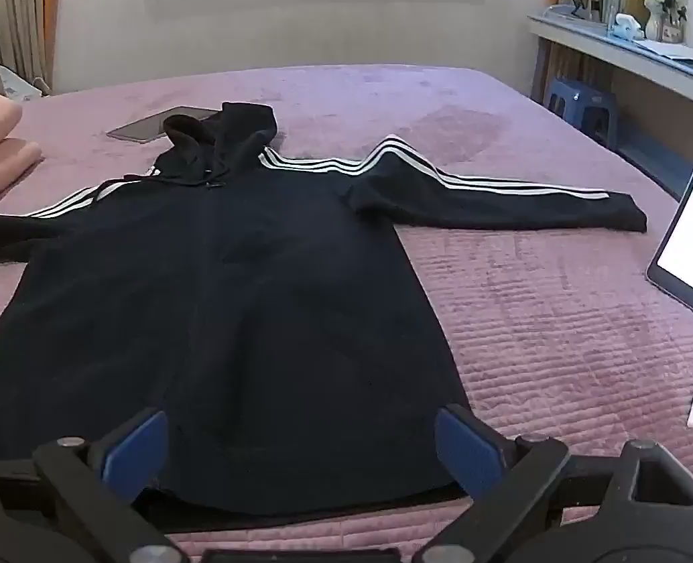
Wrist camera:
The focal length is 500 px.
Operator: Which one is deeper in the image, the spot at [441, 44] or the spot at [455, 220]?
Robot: the spot at [441, 44]
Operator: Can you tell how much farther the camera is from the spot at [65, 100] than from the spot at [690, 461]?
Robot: approx. 109.2 centimetres
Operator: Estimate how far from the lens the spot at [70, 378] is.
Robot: approx. 40.8 centimetres
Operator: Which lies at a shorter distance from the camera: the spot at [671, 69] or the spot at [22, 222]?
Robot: the spot at [22, 222]
